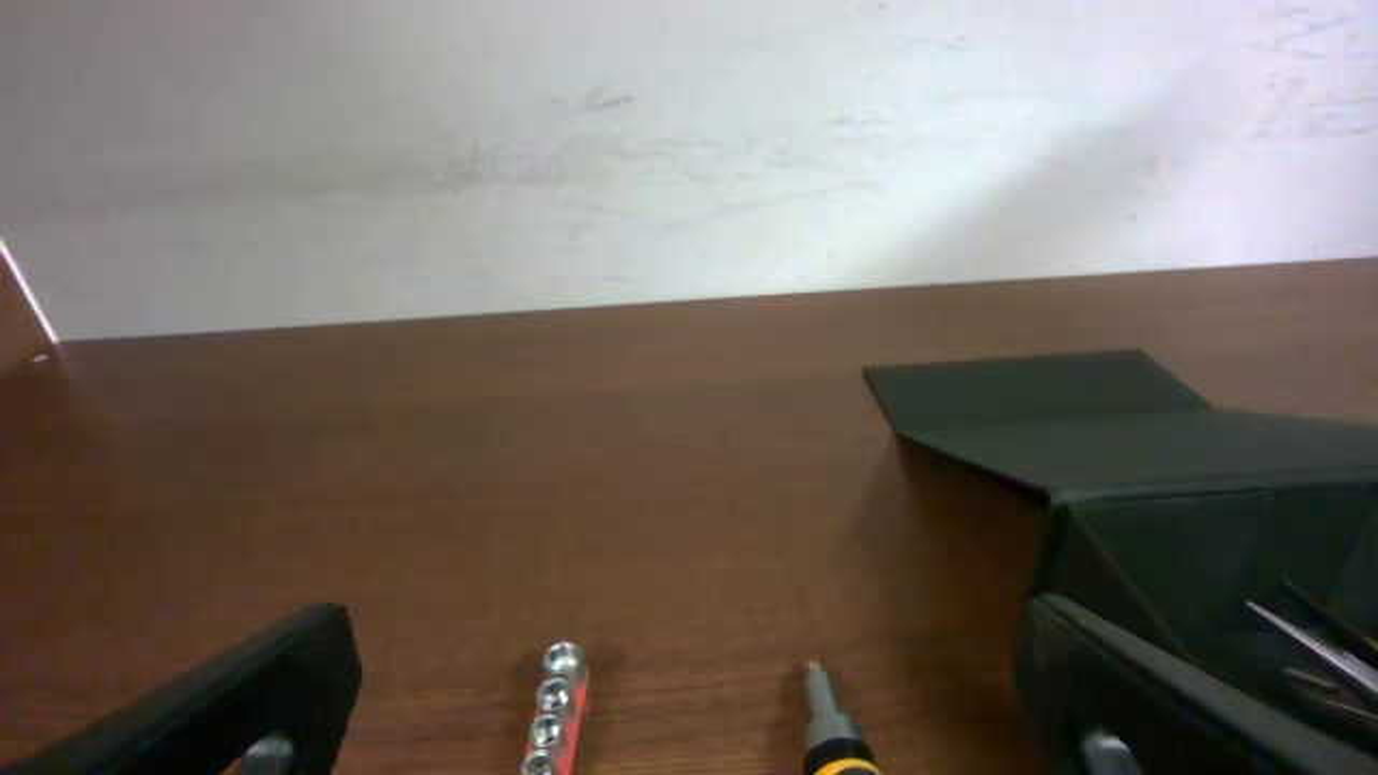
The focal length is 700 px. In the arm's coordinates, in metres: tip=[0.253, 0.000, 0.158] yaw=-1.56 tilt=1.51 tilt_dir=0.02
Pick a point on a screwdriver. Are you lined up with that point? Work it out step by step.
Screwdriver: at (845, 743)
Going straight down, the gripper lands: below the image
Error right in the image ≈ 0.045 m
Error up in the image ≈ 0.080 m
Image right, in the arm's axes = (cos(yaw), sin(yaw)) = (cos(-1.56), sin(-1.56)) = (0.011, -1.000)
Image up, in the arm's axes = (-sin(yaw), cos(yaw)) = (1.000, 0.011)
Move = error right × image right + error up × image up = 0.045 × (0.011, -1.000) + 0.080 × (1.000, 0.011) = (0.080, -0.044) m
New position = tip + move = (0.253, 0.000) + (0.080, -0.044) = (0.333, -0.044) m
Length of the move = √(0.080² + (-0.044)²) = 0.091 m
Lined up (within 0.02 m)? 0.091 ≥ 0.02, so no
